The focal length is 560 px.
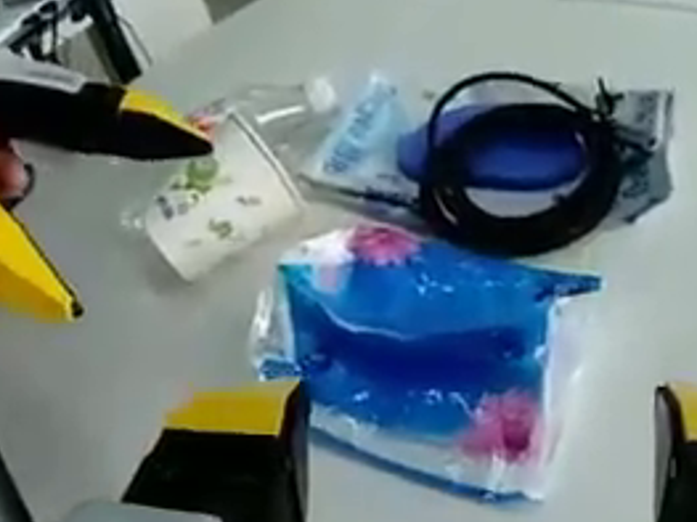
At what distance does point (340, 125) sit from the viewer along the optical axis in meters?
0.356

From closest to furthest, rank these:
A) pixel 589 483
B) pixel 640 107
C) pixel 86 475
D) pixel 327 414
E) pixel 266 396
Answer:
pixel 266 396
pixel 589 483
pixel 327 414
pixel 86 475
pixel 640 107

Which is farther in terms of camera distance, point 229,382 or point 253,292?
point 253,292

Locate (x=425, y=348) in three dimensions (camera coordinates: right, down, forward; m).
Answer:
(0.029, 0.035, 0.217)

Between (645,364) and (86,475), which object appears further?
(86,475)

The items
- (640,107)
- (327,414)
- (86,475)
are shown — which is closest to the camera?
(327,414)

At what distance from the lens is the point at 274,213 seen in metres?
0.313

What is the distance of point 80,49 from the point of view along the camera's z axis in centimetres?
170.5

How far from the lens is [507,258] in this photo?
0.263 m

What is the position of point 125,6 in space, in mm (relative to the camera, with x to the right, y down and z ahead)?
(-856, -860, 1774)

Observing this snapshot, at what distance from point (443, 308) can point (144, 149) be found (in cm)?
15.2

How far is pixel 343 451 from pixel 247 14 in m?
0.631

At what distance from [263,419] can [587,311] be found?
0.570 ft

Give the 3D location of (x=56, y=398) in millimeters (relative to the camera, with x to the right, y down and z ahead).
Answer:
(-180, 90, 302)

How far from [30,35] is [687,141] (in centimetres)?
61.4

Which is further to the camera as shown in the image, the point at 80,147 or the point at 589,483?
the point at 80,147

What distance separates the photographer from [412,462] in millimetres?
209

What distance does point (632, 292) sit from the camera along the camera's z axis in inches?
8.85

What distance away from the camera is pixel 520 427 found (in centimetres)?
19.6

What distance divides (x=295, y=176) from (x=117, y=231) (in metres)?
0.154

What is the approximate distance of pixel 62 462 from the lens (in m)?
0.266

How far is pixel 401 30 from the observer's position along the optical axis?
499 millimetres

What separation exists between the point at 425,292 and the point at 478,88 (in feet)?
0.575
